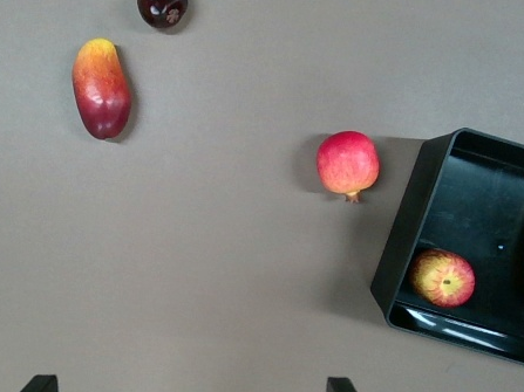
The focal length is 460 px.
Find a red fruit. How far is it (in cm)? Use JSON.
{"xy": [346, 157], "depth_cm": 53.3}
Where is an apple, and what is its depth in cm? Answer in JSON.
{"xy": [442, 276], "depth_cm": 55.7}
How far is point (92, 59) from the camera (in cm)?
54.5
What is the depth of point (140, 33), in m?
0.584
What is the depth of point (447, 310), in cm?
62.8
